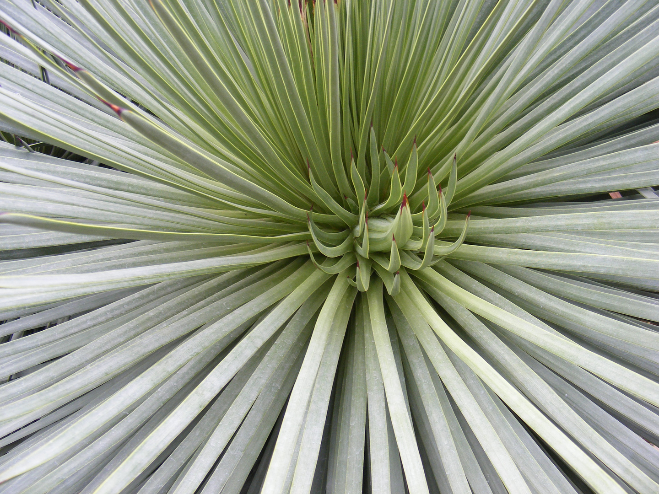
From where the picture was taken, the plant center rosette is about 33.0 cm away.
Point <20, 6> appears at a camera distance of 36.6 cm.
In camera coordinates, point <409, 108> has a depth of 35.4 cm.
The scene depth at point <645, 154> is 30.5 cm.
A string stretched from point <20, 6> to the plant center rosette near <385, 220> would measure 29.3 cm.
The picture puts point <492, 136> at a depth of 34.6 cm.
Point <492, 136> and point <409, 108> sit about 5.7 cm from each other.
